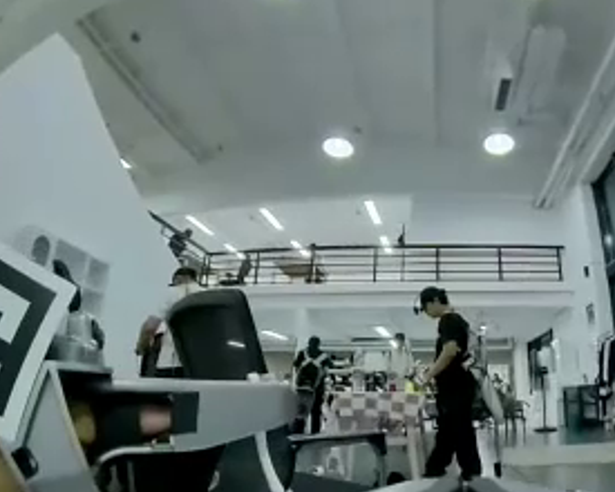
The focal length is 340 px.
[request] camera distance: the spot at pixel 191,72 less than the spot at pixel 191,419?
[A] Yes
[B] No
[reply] B
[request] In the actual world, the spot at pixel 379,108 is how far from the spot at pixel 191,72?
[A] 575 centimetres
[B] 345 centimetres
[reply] B
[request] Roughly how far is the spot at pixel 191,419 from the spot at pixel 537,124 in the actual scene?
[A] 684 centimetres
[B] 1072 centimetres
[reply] A
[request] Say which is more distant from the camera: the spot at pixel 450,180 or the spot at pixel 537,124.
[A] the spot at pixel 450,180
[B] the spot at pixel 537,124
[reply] A
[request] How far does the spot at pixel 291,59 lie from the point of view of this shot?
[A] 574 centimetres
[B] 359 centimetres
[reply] A
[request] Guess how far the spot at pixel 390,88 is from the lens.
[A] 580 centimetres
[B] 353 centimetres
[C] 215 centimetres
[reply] A
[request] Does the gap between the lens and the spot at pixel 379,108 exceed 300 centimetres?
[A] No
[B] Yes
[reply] B
